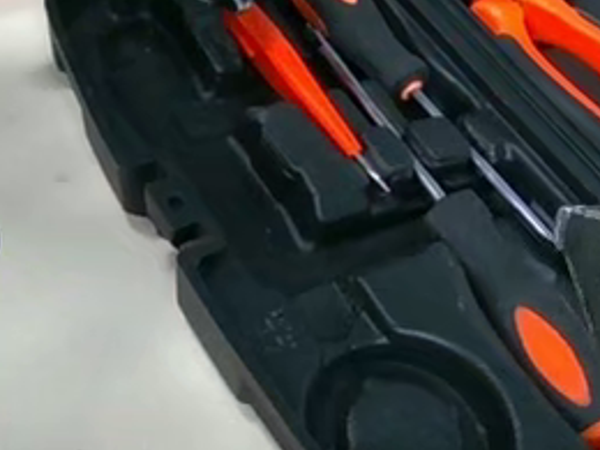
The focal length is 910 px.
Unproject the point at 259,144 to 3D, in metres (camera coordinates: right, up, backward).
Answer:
(-0.014, 0.027, -0.305)

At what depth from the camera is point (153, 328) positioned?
0.27 metres

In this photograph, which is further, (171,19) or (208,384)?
(171,19)

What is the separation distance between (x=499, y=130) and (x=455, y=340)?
89 mm

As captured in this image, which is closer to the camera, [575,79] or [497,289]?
[497,289]

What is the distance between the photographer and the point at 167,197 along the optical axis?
0.913ft

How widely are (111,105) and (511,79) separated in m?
0.14

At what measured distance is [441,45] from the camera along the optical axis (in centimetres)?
34.4

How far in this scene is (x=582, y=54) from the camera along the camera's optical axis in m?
0.36

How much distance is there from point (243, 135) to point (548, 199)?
0.337 feet

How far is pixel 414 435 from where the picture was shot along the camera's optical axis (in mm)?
249

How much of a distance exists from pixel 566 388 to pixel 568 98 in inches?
4.60

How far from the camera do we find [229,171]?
30.1cm

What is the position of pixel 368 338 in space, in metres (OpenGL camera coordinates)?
(0.019, -0.032, -0.266)

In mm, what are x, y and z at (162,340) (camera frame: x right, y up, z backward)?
(-41, -34, -268)

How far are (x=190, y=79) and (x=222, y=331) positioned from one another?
0.11m

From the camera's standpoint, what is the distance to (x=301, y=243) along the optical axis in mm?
286

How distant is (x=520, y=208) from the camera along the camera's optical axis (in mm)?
302

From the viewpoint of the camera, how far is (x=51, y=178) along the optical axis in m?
0.30

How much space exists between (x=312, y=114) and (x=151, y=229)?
0.07 meters
